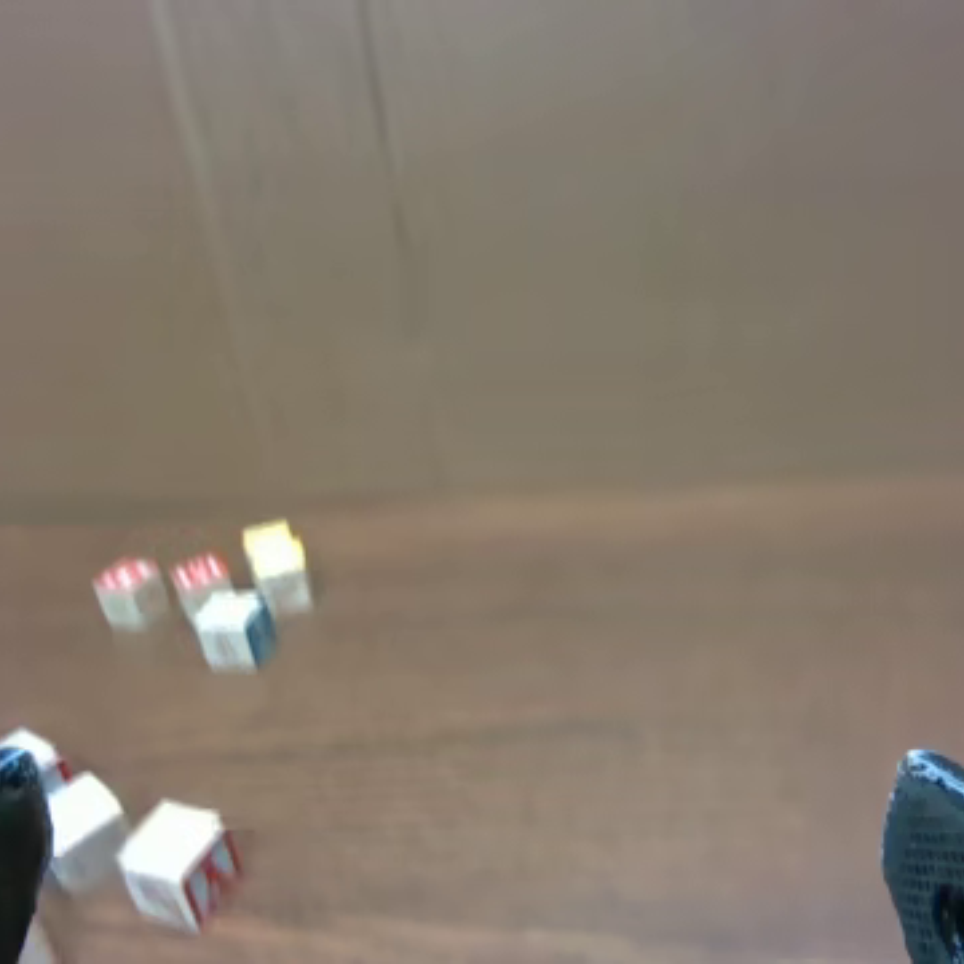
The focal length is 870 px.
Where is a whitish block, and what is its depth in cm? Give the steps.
Location: (132, 585)
Endpoints: (121, 560), (144, 628)
Size in pixels = sqrt((144 - 121)**2 + (628 - 560)**2) = 72 px
True size ~ 4.8 cm
Distance = focal length * true size / size in pixels = 870 * 4.8 / 72 = 58.0 cm
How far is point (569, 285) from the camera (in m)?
0.59
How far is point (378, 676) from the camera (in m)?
0.47
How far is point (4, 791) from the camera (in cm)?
8.6
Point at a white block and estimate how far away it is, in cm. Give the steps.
Location: (180, 866)
Endpoints: (141, 913), (219, 814)
Size in pixels = sqrt((219 - 141)**2 + (913 - 814)**2) = 126 px
True size ~ 5.0 cm
Distance = focal length * true size / size in pixels = 870 * 5.0 / 126 = 34.5 cm
